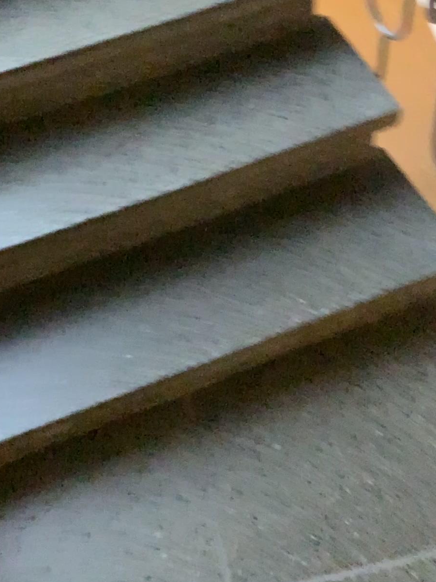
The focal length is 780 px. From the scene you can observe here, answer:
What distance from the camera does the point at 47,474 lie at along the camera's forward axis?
4.88 feet

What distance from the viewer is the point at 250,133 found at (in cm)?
157

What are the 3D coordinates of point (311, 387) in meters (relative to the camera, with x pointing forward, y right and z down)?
(1.55, 0.18, 0.19)

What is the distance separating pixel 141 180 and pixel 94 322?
0.29m

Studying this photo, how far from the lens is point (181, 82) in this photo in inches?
66.2

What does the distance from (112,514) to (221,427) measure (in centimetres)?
26

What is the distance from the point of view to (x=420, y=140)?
155 centimetres

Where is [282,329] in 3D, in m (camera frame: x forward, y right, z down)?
(1.47, 0.12, 0.07)

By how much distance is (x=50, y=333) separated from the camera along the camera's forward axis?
1.52 metres

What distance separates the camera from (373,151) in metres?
1.65

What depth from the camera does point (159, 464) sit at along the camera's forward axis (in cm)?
148

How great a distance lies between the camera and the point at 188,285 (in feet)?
5.07

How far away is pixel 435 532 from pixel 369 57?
3.18ft

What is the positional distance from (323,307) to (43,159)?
643 millimetres

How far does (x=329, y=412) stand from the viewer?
151 centimetres

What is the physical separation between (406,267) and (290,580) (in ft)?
2.01

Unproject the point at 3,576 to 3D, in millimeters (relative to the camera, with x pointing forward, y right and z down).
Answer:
(1383, -381, 506)
